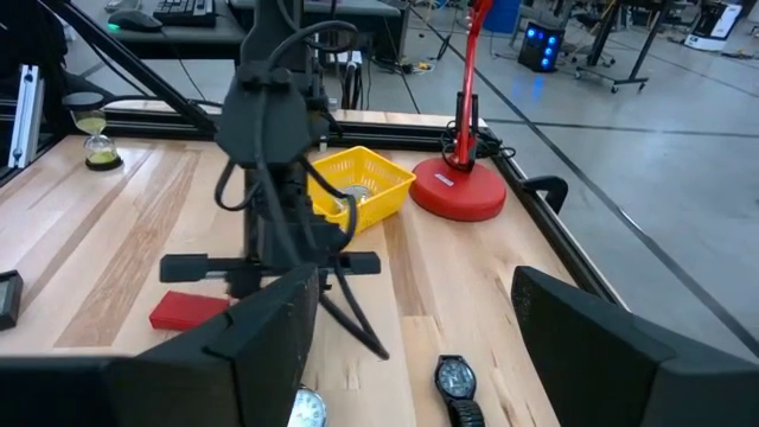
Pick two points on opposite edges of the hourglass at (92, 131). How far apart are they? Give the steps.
Real size ≈ 10.8 cm
Edges: (81, 92), (103, 170)
Size in the image = sqrt((103 - 81)^2 + (170 - 92)^2) = 81 px
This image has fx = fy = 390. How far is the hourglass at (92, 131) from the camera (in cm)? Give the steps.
Distance from the camera = focal length * real size / size in the image = 390 * 10.8 / 81 = 52.0 cm
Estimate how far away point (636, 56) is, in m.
5.021
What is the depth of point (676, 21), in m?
5.458
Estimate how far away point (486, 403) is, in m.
0.333
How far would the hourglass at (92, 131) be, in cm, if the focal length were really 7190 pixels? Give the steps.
Distance from the camera = focal length * real size / size in the image = 7190 * 10.8 / 81 = 958.7 cm
